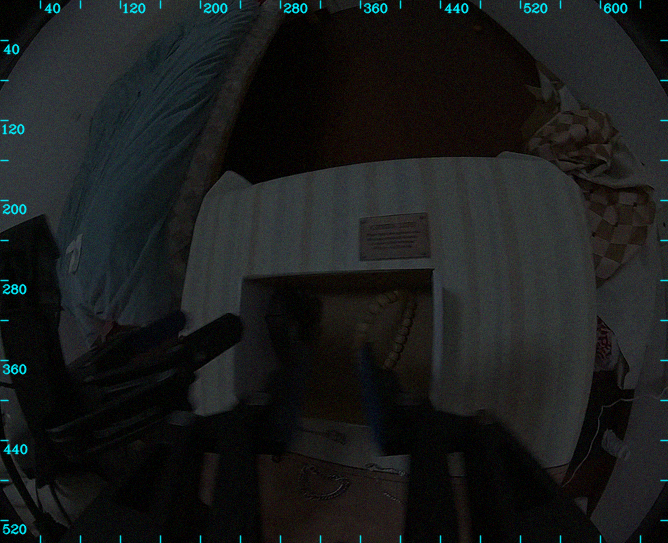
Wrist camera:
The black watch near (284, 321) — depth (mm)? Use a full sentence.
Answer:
In camera coordinates, the black watch near (284, 321) has a depth of 238 millimetres.
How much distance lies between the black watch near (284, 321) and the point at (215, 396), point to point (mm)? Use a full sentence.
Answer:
The 3D distance between the black watch near (284, 321) and the point at (215, 396) comes to 197 millimetres.
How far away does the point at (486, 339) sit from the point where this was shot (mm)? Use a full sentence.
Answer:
As far as I can tell, the point at (486, 339) is 207 millimetres from the camera.
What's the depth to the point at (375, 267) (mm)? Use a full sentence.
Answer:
In camera coordinates, the point at (375, 267) has a depth of 262 millimetres.
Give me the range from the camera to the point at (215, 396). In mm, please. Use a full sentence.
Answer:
The distance from the camera to the point at (215, 396) comes out to 321 millimetres.
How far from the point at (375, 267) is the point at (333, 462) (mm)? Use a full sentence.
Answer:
From the point at (333, 462) to the point at (375, 267) it is 224 millimetres.
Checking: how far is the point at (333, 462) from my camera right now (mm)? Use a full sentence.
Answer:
In camera coordinates, the point at (333, 462) has a depth of 242 millimetres.
